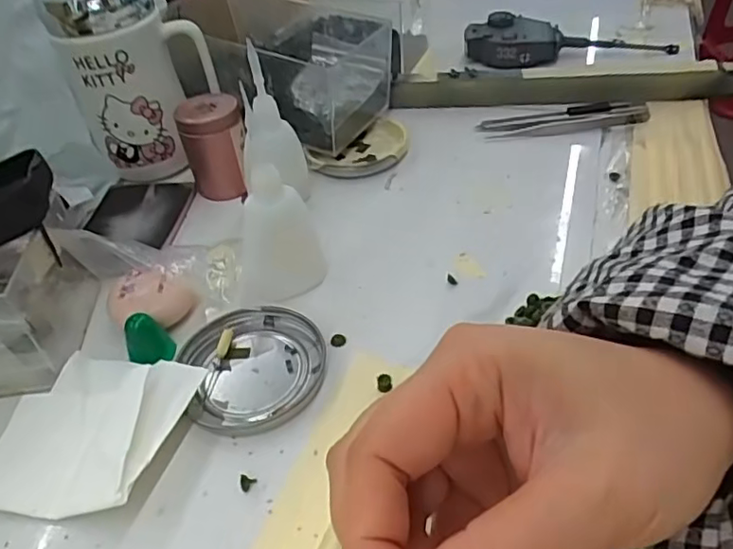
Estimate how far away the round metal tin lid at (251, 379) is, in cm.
31.8
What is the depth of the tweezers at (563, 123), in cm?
47.7
